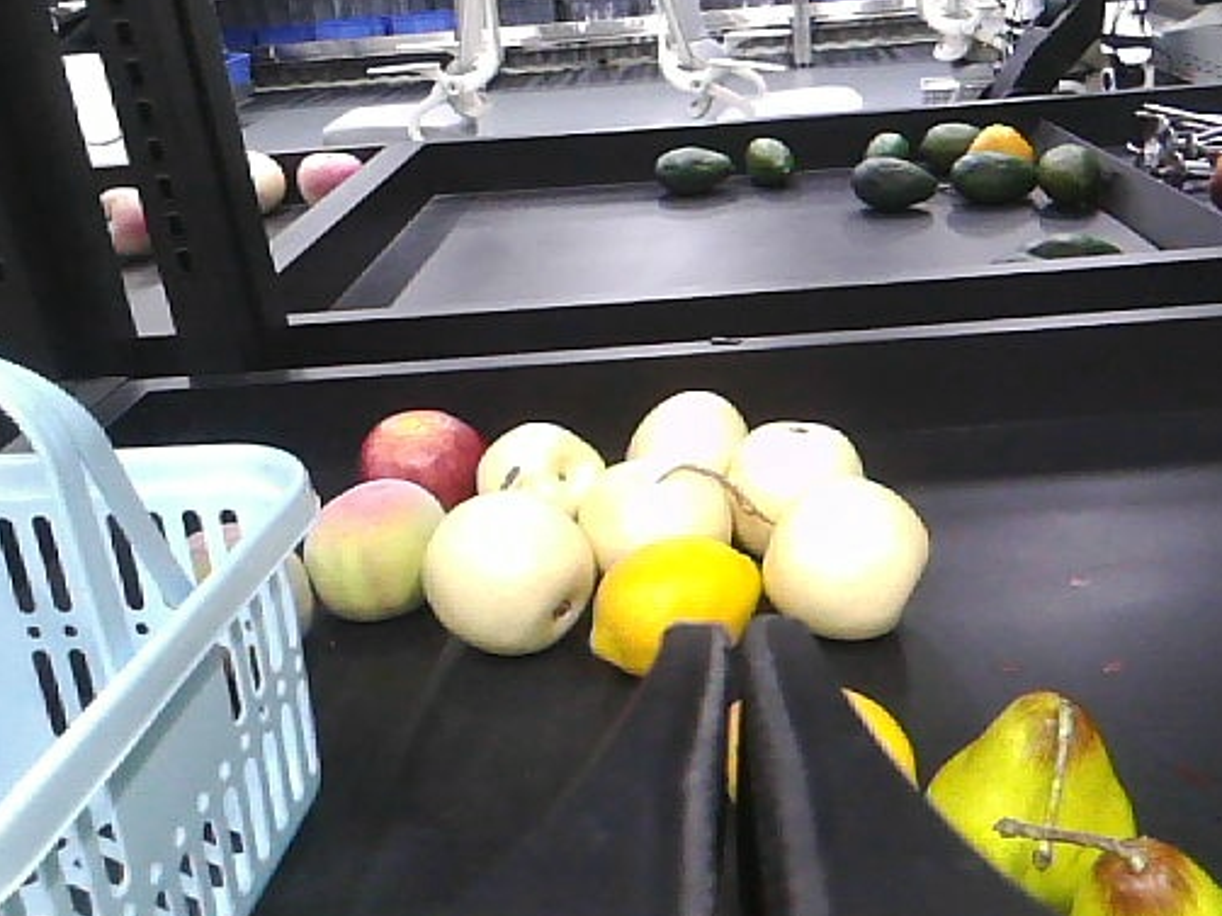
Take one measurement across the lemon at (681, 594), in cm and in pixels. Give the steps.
Physical span ≈ 8.6 cm
Edge pixels: (594, 628), (756, 567)
Span in pixels = √((756 - 594)² + (628 - 567)²) = 173 px
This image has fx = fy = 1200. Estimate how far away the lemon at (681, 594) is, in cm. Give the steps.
Distance from the camera = focal length · physical span / span in pixels = 1200 · 8.6 / 173 = 59.7 cm
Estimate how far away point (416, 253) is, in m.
1.335
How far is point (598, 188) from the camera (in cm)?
157.7
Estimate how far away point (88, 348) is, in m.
0.890
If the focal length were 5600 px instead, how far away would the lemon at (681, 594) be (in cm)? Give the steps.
Distance from the camera = focal length · physical span / span in pixels = 5600 · 8.6 / 173 = 278.4 cm
